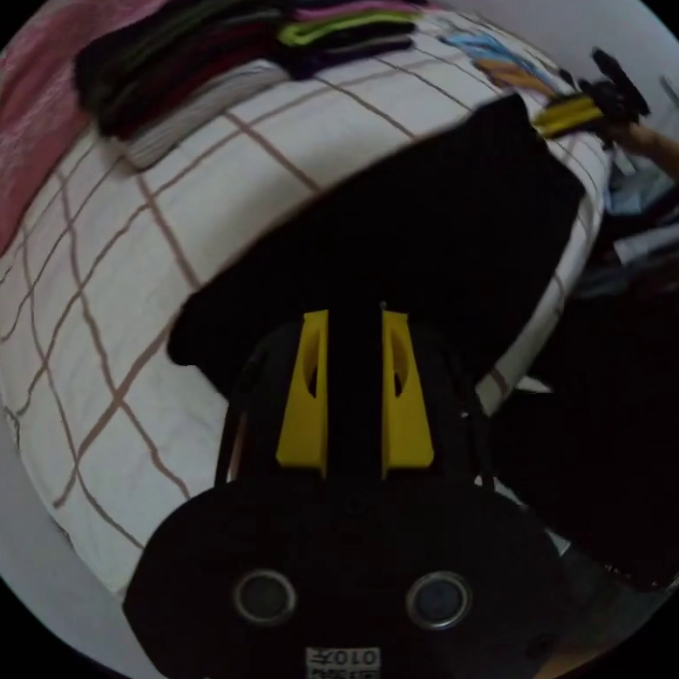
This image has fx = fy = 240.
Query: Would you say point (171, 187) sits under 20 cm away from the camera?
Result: no
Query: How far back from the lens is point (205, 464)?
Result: 27.3 cm from the camera.
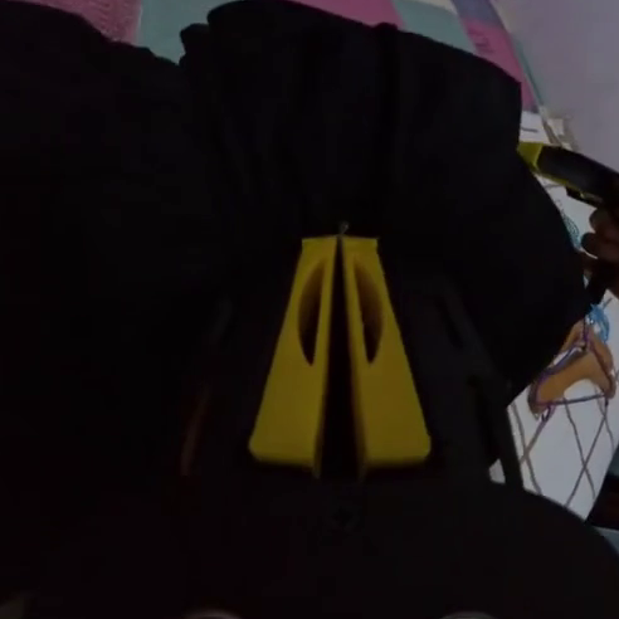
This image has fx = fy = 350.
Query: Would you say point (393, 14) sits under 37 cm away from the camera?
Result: no
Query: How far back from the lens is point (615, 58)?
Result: 85.6 cm from the camera.
